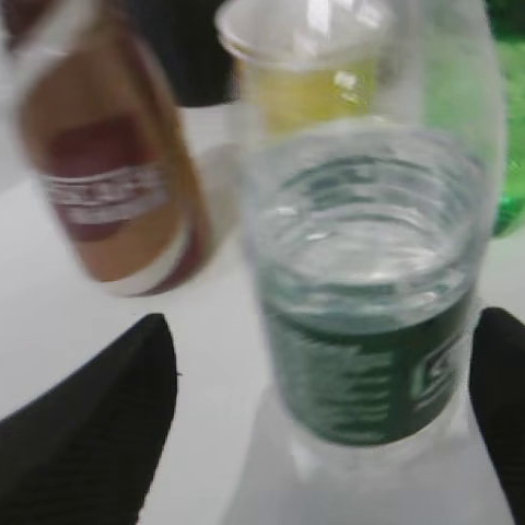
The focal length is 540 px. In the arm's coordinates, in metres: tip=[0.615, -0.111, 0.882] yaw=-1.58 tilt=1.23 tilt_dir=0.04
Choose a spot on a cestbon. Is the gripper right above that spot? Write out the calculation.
Cestbon: at (363, 295)
Where the gripper would land: (325, 355)
Gap right in the picture ≈ 0.010 m
Gap up in the picture ≈ -0.001 m
Picture right, in the arm's axes = (cos(yaw), sin(yaw)) = (cos(-1.58), sin(-1.58)) = (-0.009, -1.000)
Picture up, in the arm's axes = (-sin(yaw), cos(yaw)) = (1.000, -0.009)
Move = gap right * picture right + gap up * picture up = 0.010 * (-0.009, -1.000) + (-0.001) * (1.000, -0.009) = (-0.001, -0.010) m
New position = tip + move = (0.615, -0.111) + (-0.001, -0.010) = (0.614, -0.121) m
Distance to move = sqrt((-0.001)^2 + (-0.010)^2) = 0.010 m
Lined up (within 0.02 m)? 0.010 < 0.02, so yes
